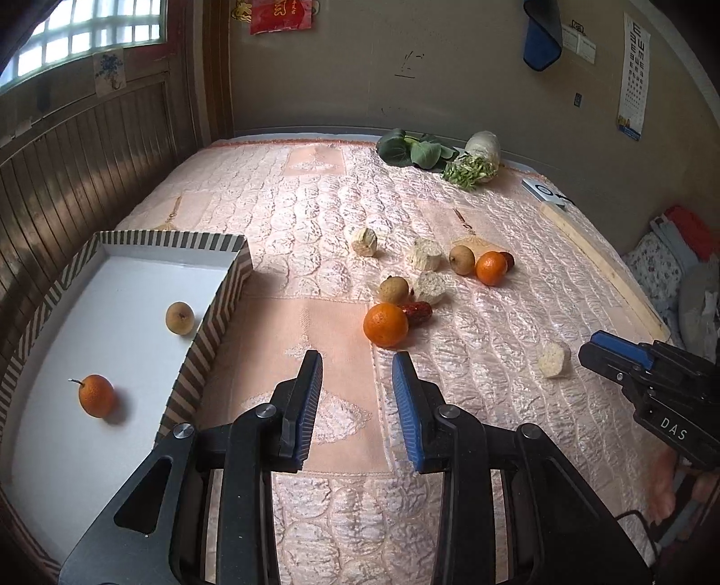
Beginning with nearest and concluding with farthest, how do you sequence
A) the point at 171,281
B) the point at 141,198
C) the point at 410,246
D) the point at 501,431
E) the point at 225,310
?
the point at 501,431 → the point at 225,310 → the point at 171,281 → the point at 410,246 → the point at 141,198

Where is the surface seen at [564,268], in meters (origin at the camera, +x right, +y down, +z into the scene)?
(0.271, -0.034, 0.286)

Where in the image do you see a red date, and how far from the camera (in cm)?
[419, 312], 20.4 cm

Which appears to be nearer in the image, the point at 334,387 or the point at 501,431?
the point at 501,431

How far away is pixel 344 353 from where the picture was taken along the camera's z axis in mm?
192

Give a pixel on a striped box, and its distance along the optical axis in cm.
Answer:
(225, 292), 18.4 cm

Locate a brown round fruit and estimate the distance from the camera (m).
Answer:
(180,317), 0.176 m

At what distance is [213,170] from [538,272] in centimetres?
51.8

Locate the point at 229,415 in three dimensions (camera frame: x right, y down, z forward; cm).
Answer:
(-8.1, 7.7, 15.2)

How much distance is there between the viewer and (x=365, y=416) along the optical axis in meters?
0.162

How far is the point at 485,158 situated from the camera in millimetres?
378

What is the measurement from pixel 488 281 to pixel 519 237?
14.1cm

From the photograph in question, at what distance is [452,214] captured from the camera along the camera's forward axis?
34.2cm

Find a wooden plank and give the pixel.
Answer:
(603, 265)

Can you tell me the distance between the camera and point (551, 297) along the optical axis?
0.817 feet

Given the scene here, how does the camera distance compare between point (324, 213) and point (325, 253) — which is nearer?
point (325, 253)

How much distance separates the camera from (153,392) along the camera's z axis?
0.492 ft

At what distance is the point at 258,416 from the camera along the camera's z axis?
0.253 feet

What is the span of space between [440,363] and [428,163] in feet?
1.216

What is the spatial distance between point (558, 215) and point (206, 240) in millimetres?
496

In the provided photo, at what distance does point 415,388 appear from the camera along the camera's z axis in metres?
0.093

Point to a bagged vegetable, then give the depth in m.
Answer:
[477,161], 0.383 m
